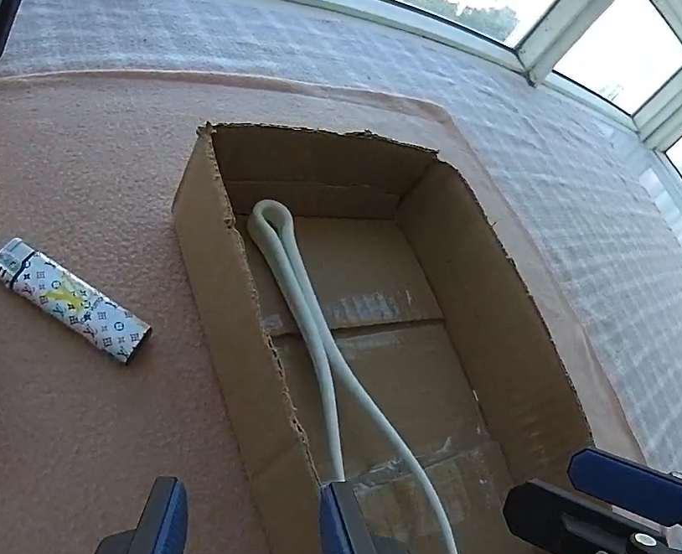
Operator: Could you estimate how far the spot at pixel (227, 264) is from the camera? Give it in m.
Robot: That's 0.21 meters.
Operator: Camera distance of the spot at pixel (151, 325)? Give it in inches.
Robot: Its depth is about 9 inches.
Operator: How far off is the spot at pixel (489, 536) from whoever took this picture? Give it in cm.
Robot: 25 centimeters from the camera.
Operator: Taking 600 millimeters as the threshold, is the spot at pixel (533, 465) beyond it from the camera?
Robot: No
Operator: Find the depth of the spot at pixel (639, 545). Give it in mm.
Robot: 108 millimeters, roughly.
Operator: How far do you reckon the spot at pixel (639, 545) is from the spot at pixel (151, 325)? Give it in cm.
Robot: Roughly 22 centimeters in a straight line.
